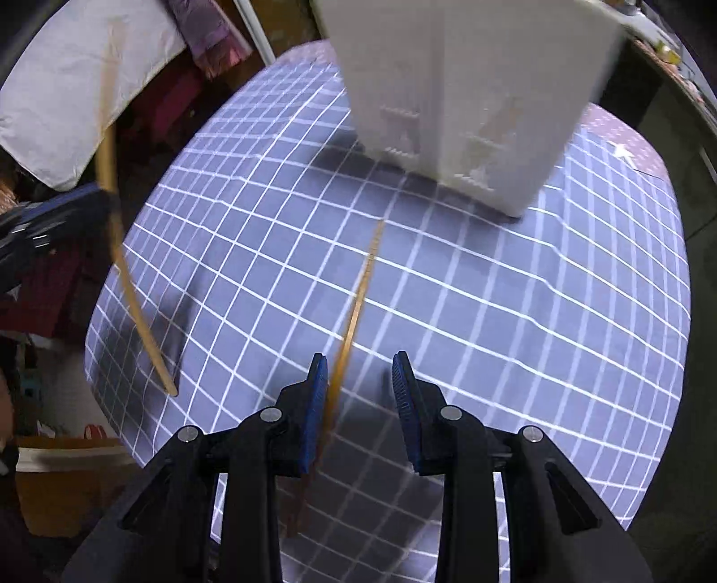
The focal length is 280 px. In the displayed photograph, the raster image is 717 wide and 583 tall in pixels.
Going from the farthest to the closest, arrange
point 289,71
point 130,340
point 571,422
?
point 289,71
point 130,340
point 571,422

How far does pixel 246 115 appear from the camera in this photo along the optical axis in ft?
0.84

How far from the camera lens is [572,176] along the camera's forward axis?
166mm

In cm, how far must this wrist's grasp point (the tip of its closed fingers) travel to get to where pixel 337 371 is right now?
3.5

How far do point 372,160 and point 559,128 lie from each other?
0.477ft

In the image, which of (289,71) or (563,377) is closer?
(563,377)

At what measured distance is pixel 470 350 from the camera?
0.15 meters

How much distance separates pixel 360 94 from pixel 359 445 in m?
0.21

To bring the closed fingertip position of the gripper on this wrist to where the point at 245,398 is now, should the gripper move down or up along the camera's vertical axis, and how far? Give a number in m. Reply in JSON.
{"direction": "down", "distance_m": 0.032}

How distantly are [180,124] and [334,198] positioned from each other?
4.282 ft

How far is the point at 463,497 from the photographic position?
0.05m

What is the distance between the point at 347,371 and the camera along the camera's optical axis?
0.16m

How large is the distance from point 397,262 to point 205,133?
0.30 metres

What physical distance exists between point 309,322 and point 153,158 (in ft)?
4.83

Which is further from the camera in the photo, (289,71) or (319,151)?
(289,71)

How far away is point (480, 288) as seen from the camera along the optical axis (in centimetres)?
15.8

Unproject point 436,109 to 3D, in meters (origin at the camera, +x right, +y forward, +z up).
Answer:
(0.043, 0.119, 0.101)

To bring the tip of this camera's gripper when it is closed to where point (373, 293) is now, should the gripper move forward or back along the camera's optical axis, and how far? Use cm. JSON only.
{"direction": "forward", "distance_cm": 4.0}

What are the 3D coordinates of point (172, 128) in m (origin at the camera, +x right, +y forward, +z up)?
(-0.840, 0.878, 0.763)

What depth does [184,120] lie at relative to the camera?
921 millimetres

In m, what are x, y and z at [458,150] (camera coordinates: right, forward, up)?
(0.061, 0.141, 0.087)

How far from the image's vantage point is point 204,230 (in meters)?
0.21

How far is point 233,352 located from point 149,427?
0.12m

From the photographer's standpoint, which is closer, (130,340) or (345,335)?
(345,335)

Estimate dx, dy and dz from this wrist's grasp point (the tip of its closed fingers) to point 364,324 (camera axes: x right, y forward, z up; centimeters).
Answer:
(0.4, 3.6, 1.9)

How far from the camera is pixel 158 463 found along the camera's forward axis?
52 mm

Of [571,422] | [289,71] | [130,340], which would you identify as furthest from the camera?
[289,71]
